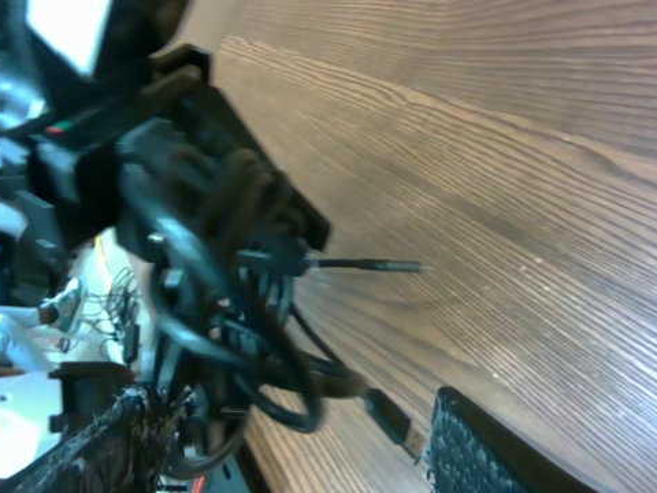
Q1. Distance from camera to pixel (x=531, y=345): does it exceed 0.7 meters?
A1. no

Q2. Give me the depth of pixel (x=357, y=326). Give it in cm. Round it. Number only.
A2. 38

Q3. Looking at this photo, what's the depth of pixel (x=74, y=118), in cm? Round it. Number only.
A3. 15

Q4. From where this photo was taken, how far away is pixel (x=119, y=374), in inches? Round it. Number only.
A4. 14

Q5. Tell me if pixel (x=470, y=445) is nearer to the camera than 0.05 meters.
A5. no

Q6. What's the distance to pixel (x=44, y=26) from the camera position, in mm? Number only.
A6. 126

